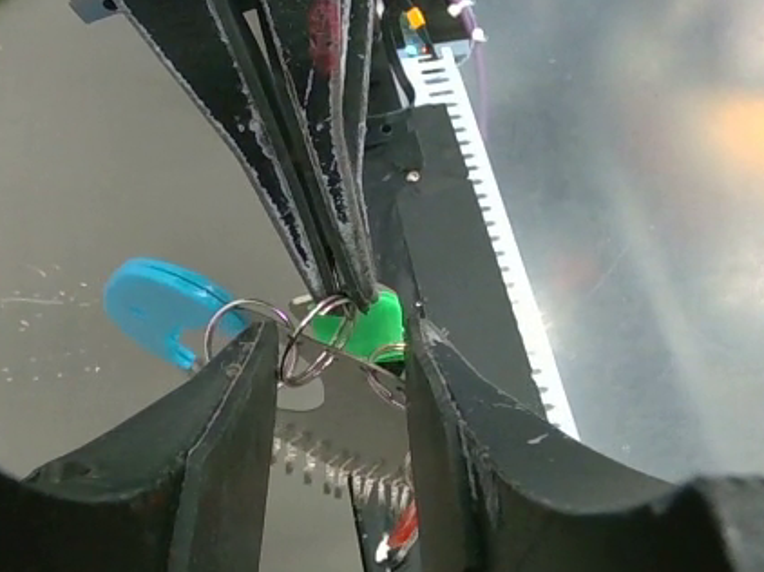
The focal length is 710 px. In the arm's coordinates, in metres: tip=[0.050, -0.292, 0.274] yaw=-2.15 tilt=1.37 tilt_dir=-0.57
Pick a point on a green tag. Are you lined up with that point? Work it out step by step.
Green tag: pixel (379, 328)
Where the gripper would land, going straight down: (338, 346)
Offset right in the image ≈ 0.009 m
Offset up in the image ≈ 0.005 m
Image right, in the arm's axes = (cos(yaw), sin(yaw)) = (cos(-2.15), sin(-2.15)) = (-0.547, -0.837)
Image up, in the arm's axes = (-sin(yaw), cos(yaw)) = (0.837, -0.547)
Move = offset right · image right + offset up · image up = 0.009 · (-0.547, -0.837) + 0.005 · (0.837, -0.547) = (-0.001, -0.010) m
New position = tip + move = (0.050, -0.292) + (-0.001, -0.010) = (0.049, -0.302) m
Length of the move = √((-0.001)² + (-0.010)²) = 0.010 m
Lined up (within 0.02 m)? 0.010 < 0.02, so yes
